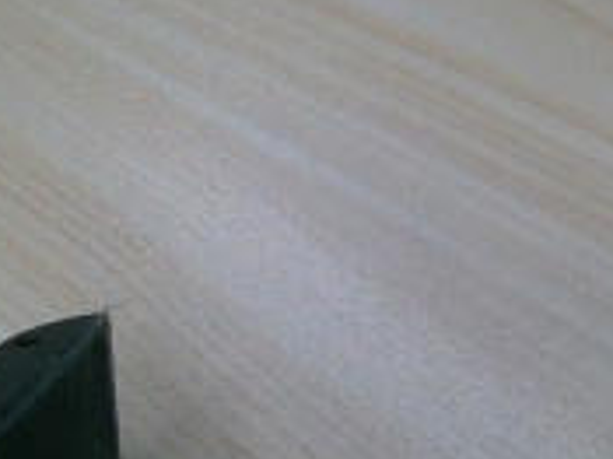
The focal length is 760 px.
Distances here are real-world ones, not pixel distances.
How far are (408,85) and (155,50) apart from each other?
0.154 feet

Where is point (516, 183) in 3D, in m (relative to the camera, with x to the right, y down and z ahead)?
(0.035, -0.007, 0.124)

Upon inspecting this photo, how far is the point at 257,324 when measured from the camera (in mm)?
113

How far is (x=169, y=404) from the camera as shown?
107 mm

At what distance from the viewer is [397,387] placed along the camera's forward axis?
0.348 ft

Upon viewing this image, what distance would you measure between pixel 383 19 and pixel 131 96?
49 millimetres

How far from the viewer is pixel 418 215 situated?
12.2 centimetres

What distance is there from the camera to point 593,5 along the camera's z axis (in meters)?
0.14

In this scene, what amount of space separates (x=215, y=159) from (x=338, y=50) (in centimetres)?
3.2

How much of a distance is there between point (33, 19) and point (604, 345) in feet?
0.39

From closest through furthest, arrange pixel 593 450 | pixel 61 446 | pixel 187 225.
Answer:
pixel 61 446
pixel 593 450
pixel 187 225

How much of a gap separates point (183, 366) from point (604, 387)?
0.198ft

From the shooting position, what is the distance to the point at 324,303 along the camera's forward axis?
0.11 metres

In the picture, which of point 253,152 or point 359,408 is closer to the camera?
point 359,408

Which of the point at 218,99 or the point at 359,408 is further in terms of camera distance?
the point at 218,99

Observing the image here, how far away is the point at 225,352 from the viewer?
0.11 meters

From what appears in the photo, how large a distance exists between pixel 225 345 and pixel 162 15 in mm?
71

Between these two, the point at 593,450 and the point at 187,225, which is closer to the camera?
the point at 593,450

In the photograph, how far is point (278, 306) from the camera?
0.12 metres

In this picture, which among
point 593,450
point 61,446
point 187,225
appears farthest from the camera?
point 187,225

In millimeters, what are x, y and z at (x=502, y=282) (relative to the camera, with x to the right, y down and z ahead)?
(30, 8, 114)

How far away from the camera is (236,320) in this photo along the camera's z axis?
0.11 meters

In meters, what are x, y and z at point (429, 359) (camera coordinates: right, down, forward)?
(0.018, 0.019, 0.108)
